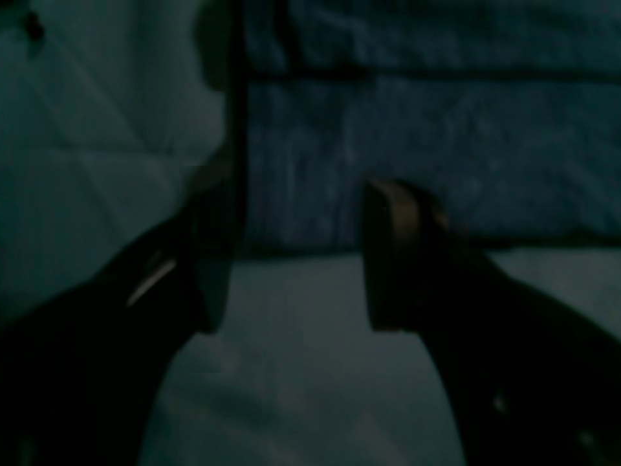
Checking: how far is the spot at (167, 123) from my camera right now, in inches?
7.6 inches

How big is the depth gap between the spot at (566, 78) and the spot at (56, 211), in inches?
1.5 inches

Say the depth of the spot at (250, 98). Give it in inches.
7.8 inches

Distance of the spot at (335, 188) from the lens, in inches?
7.7 inches

please estimate depth for the spot at (554, 46)
Give it in inches.
8.7 inches

